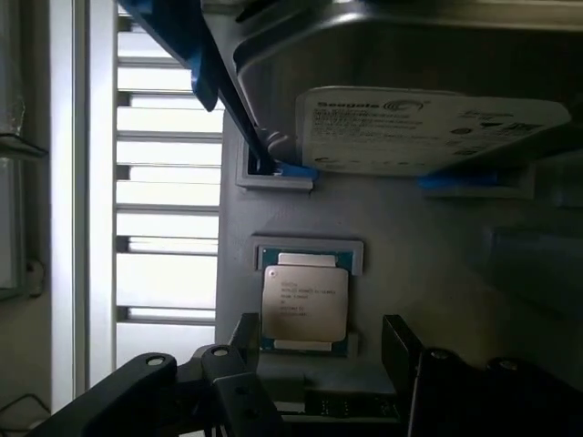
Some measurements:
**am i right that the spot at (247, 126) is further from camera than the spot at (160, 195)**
no

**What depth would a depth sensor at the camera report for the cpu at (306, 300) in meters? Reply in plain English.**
Somewhere near 0.177 m.

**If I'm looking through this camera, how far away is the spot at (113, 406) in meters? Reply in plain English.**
The depth is 0.076 m.

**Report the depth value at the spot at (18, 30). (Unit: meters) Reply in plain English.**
It's 0.945 m away.

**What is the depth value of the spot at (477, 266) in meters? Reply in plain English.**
Approximately 0.188 m.

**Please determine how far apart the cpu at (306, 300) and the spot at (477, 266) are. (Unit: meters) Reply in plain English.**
Around 0.093 m, point to point.

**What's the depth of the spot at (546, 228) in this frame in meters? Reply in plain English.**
Estimated at 0.186 m.

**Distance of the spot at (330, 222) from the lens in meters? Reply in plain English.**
It's roughly 0.189 m from the lens.

